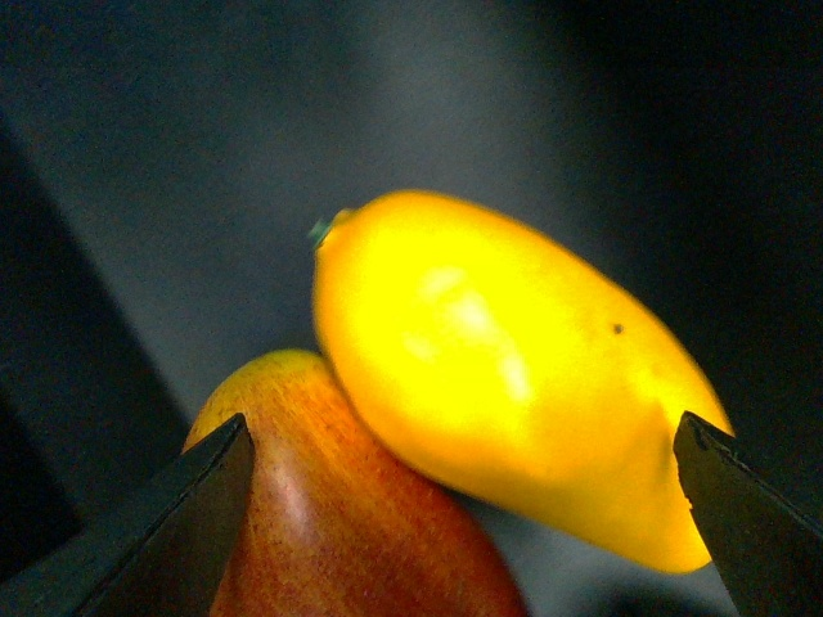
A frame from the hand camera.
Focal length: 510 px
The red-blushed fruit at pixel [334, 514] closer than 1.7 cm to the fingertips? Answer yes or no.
no
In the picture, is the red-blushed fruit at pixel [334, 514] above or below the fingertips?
below
